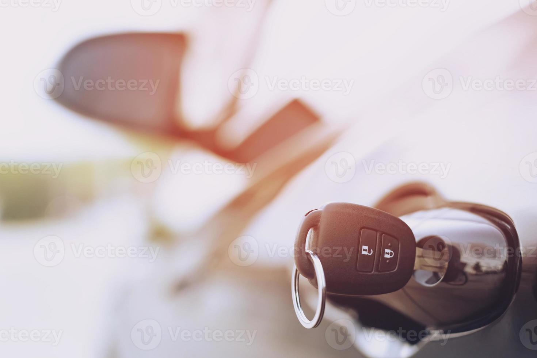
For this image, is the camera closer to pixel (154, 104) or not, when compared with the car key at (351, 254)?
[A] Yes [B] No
[B]
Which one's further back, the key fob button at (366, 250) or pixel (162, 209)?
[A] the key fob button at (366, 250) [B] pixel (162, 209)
[B]
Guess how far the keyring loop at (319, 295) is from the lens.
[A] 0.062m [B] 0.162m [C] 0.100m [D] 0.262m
[B]
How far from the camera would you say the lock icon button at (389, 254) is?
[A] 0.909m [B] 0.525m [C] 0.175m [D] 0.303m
[C]
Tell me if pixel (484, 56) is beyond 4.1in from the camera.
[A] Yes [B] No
[A]
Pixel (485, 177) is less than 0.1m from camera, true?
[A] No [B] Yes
[A]
